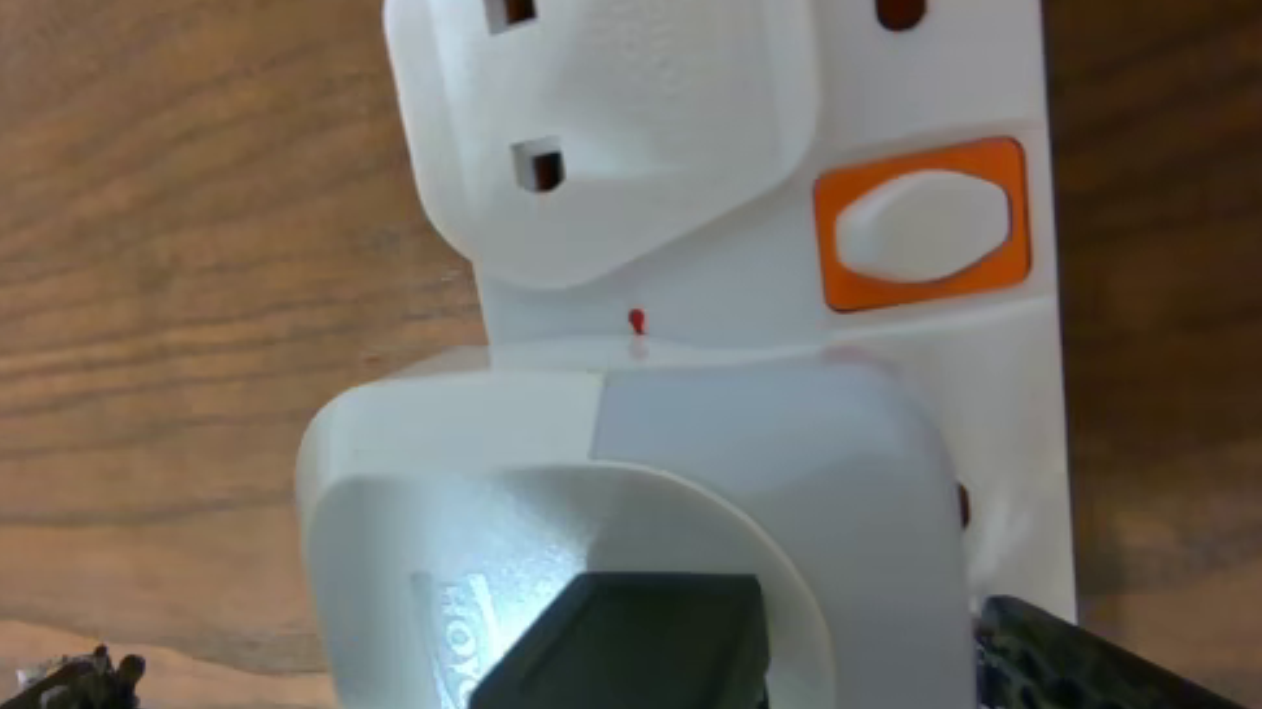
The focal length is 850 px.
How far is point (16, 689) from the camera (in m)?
0.223
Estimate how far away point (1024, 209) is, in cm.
8.6
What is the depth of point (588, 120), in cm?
9.3
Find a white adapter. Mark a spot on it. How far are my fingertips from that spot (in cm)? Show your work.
Where the fingertips would meet: pixel (515, 703), depth ≈ 9.5 cm
White adapter: pixel (723, 110), depth ≈ 8.6 cm
Ahead = object depth - fingertip depth = 8.6 - 9.5 = -0.9 cm
Right of the fingertips ≈ 2.1 cm
Down from the fingertips ≈ -6.4 cm
Straight-line distance = √(ahead² + right² + down²) = √((-0.9)² + 2.1² + (-6.4)²) = 6.8 cm
